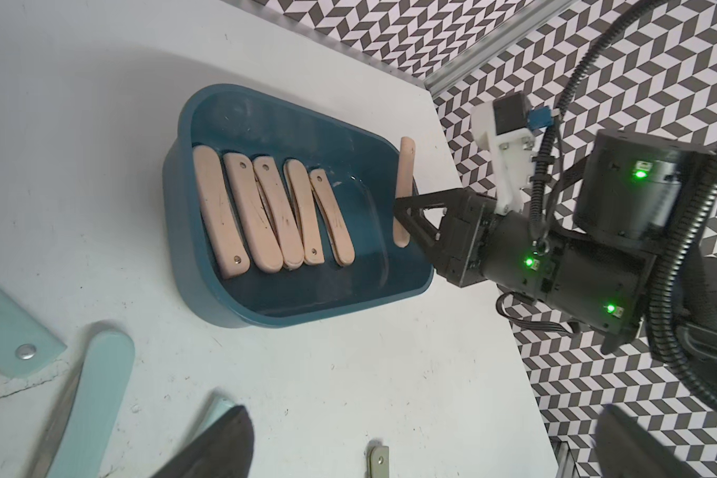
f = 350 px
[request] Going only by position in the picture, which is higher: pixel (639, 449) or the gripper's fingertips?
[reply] the gripper's fingertips
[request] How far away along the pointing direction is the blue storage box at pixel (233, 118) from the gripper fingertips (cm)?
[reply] 22.2 cm
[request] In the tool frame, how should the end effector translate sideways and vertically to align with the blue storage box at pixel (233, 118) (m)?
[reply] 0.141 m left; 0.024 m up
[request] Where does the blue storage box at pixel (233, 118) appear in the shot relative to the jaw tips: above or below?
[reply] above
